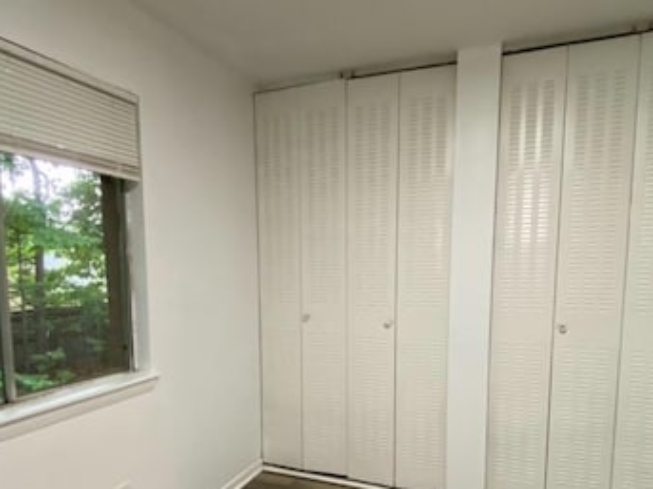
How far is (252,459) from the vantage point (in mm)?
2868

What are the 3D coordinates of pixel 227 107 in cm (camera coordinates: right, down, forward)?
(-56, -73, 276)

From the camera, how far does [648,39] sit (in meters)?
2.30

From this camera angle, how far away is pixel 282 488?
8.87 ft

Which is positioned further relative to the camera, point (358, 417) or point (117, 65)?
point (358, 417)

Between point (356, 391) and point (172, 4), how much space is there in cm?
213

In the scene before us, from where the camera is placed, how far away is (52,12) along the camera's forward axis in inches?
68.7

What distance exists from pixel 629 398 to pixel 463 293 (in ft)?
3.00

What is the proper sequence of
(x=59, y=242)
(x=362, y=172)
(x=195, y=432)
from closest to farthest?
(x=59, y=242) → (x=195, y=432) → (x=362, y=172)

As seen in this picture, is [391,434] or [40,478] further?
[391,434]

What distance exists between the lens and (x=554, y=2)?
214 centimetres

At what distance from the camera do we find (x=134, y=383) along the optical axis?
1.95 meters

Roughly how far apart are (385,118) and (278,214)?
2.68ft

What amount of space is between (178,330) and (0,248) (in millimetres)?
865

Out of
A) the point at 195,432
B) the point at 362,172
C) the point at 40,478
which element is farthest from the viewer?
the point at 362,172

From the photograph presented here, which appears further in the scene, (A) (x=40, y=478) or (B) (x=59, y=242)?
(B) (x=59, y=242)

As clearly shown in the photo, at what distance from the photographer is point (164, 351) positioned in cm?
216

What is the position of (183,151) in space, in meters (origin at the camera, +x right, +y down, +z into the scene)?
(-0.70, -0.43, 2.37)

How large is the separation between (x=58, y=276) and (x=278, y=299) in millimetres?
1359

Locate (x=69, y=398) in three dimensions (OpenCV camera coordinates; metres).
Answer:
(-0.98, 0.59, 1.70)

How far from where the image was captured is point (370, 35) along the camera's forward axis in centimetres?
239

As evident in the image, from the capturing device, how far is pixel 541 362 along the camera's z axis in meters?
2.39

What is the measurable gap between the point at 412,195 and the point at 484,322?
0.78 m
